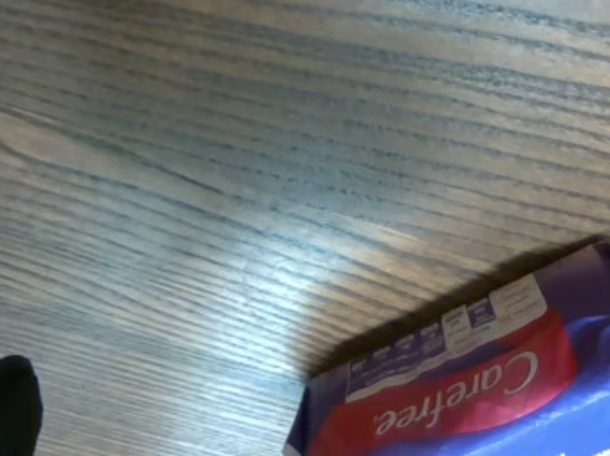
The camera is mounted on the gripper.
How far is the packet laterally from where the fingertips are in centimeters? Digits only. Count right as positive.
Answer: +4.3
What is the vertical displacement of the packet from the gripper axis in the gripper's frame in centimeters? Digits only. Count up as positive.
Answer: -5.8
What is the depth gap between the gripper fingertips and the packet, along the approach direction only in centimeters? Digits only.
Answer: 4.8
